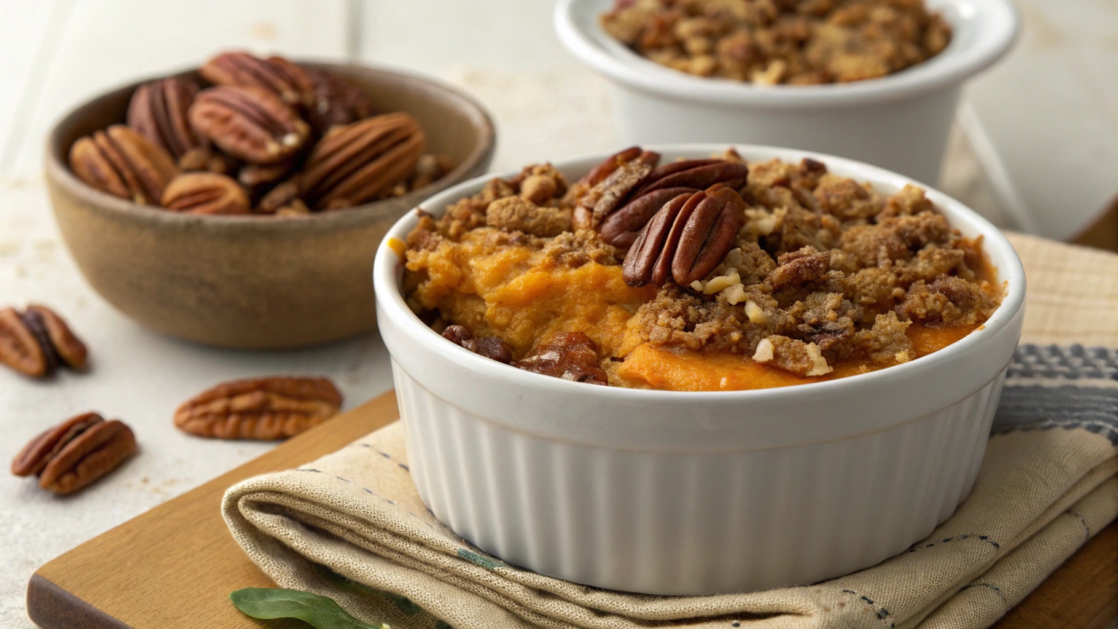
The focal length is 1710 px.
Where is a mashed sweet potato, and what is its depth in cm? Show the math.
Location: (721, 323)
Opposite edges: (408, 283), (999, 287)
Size in the image = sqrt((999 - 408)^2 + (287 - 283)^2) = 591 px
Physical size: about 10.8 cm
Distance = focal length * physical size / size in the image = 1710 * 10.8 / 591 = 31.2 cm
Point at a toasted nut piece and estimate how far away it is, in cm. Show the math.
Location: (260, 408)
Opposite edges: (174, 417), (340, 399)
Size in the image = sqrt((340 - 174)^2 + (417 - 399)^2) = 167 px
Physical size: about 3.8 cm
Distance = focal length * physical size / size in the image = 1710 * 3.8 / 167 = 38.9 cm
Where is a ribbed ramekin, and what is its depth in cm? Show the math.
Location: (695, 443)
Opposite edges: (410, 453), (986, 435)
Size in the image = sqrt((986 - 410)^2 + (453 - 435)^2) = 576 px
Physical size: about 10.1 cm
Distance = focal length * physical size / size in the image = 1710 * 10.1 / 576 = 30.0 cm
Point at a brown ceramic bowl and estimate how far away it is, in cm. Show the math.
Location: (253, 252)
Opposite edges: (82, 271), (488, 167)
Size in the image = sqrt((488 - 82)^2 + (271 - 167)^2) = 419 px
Physical size: about 9.8 cm
Distance = focal length * physical size / size in the image = 1710 * 9.8 / 419 = 40.0 cm
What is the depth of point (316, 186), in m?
0.417
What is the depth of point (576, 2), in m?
0.484
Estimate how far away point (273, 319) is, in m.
0.404
